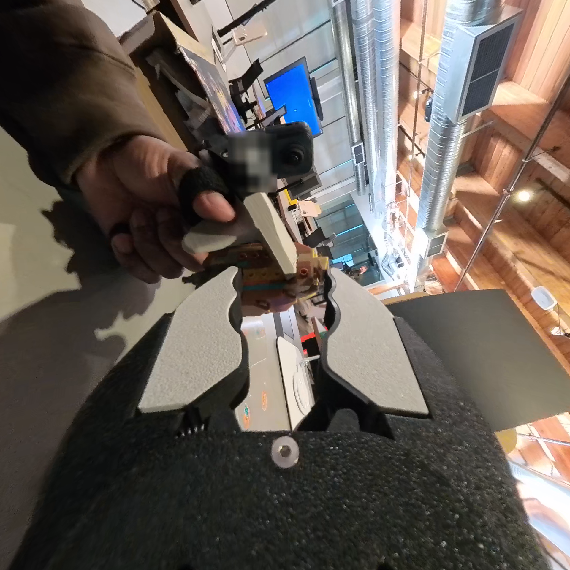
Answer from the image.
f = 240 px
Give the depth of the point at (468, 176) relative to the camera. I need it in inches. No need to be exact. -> Approx. 145 in
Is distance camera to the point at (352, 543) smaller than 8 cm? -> Yes
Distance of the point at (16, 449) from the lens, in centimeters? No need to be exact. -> Approx. 12 cm
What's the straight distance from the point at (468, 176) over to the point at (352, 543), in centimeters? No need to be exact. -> Approx. 492 cm
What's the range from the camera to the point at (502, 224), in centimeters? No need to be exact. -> Approx. 323 cm
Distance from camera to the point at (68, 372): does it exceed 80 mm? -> Yes
